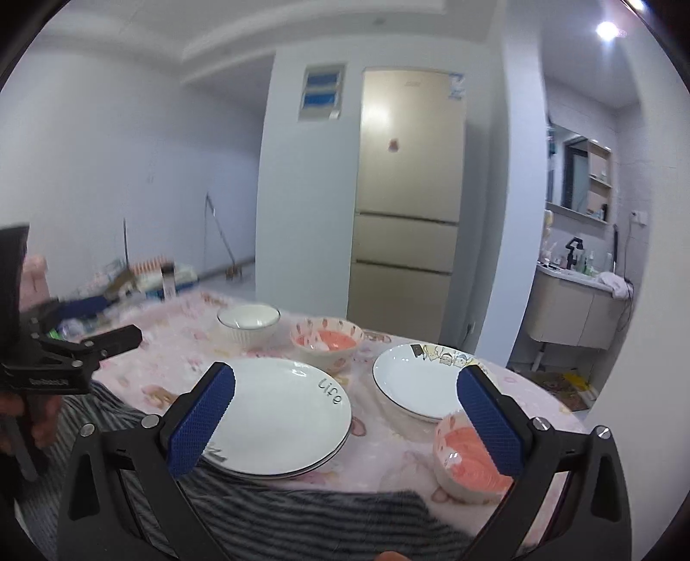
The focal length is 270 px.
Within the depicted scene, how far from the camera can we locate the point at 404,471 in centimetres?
23.4

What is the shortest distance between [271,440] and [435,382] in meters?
0.274

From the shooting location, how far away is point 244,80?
2.193 m

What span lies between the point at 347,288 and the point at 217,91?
2940 mm

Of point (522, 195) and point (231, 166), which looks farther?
point (231, 166)

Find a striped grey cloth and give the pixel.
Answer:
[301,518]

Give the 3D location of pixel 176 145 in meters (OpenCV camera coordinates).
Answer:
(-1.818, -1.551, 2.146)

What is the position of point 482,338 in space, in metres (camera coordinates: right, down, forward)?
(0.796, 0.289, 1.345)

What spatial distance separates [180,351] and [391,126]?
126.4cm

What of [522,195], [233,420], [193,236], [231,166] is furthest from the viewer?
[231,166]

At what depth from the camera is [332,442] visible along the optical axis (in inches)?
10.00

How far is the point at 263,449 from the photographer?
0.243 meters

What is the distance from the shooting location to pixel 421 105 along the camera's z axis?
103.0 cm

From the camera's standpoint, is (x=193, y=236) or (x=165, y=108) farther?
(x=193, y=236)

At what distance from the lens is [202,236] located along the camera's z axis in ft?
9.474

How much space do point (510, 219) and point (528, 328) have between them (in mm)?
682

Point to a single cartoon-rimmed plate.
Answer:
[413,380]

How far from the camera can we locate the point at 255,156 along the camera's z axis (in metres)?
3.414

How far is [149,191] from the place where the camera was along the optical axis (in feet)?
6.623
